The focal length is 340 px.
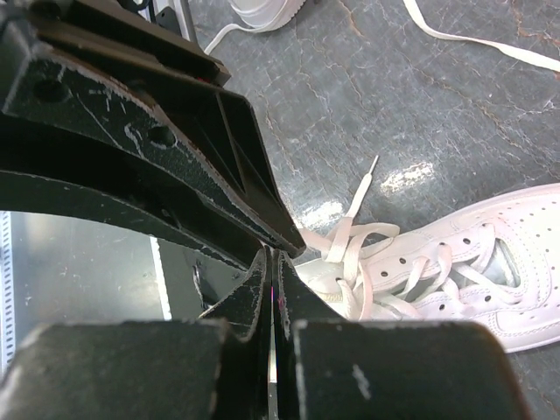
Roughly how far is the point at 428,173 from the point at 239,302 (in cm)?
24.2

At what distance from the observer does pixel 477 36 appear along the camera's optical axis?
279 mm

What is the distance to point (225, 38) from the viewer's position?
41.8cm

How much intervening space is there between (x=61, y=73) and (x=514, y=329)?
0.25 metres

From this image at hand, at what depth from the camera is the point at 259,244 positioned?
173 mm

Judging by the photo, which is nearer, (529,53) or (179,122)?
(179,122)

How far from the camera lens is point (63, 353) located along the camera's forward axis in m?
0.03

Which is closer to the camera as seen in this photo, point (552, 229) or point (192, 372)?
point (192, 372)

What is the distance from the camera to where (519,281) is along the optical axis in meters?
0.19

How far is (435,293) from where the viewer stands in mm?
191

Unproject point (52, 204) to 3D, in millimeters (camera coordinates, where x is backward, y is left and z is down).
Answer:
(-122, 82, -2)

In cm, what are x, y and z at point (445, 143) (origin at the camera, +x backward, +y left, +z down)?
(-27.9, -13.7, -5.5)

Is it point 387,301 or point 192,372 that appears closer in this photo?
point 192,372

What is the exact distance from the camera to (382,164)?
30.3 centimetres

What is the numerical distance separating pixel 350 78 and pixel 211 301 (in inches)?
10.61

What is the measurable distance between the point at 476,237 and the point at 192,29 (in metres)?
0.42

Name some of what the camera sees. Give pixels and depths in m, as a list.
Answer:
- shoe [490,263]: 0.192 m

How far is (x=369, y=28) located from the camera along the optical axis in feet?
1.07
